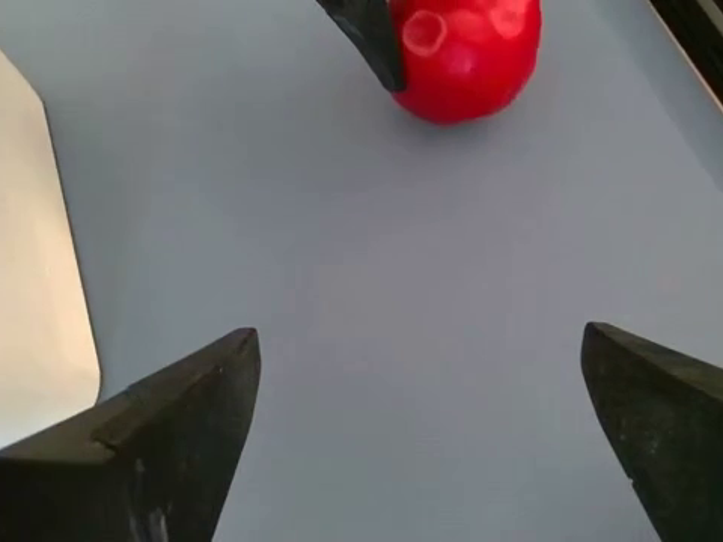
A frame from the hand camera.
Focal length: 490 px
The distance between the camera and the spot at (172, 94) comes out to 24.0 cm.
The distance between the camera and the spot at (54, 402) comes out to 16.3 cm.
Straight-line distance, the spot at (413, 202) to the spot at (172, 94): 13.1 cm.
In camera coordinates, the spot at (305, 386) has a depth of 19.7 cm.
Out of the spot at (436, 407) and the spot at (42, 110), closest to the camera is the spot at (436, 407).
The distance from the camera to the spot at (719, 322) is 19.8 cm.
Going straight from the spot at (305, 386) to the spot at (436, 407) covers 5.3 cm.
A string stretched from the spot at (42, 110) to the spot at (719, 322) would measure 31.8 cm.
